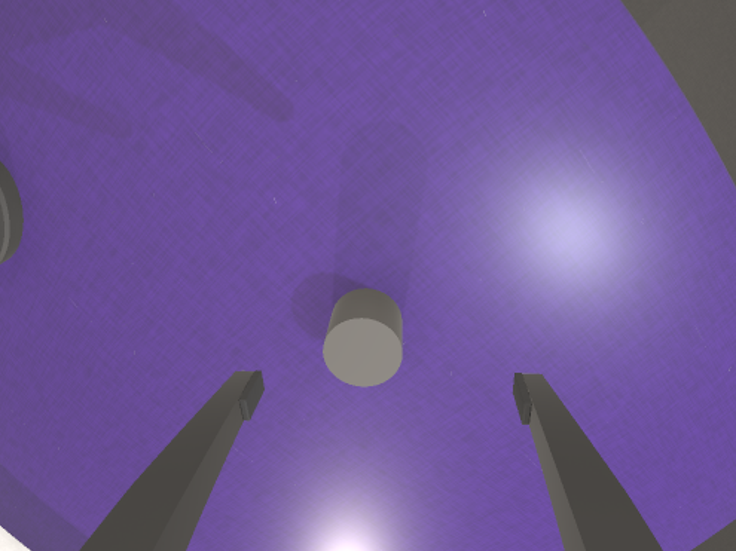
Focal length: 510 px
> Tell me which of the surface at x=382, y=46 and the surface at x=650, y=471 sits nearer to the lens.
the surface at x=382, y=46
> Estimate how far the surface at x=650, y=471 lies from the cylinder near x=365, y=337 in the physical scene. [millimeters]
around 301 millimeters
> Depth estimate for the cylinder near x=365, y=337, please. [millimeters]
around 291 millimeters
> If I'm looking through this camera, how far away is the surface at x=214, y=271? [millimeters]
around 328 millimeters
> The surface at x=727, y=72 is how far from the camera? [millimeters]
around 955 millimeters
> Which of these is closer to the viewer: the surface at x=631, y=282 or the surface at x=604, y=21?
the surface at x=604, y=21
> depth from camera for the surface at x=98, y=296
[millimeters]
around 341 millimeters
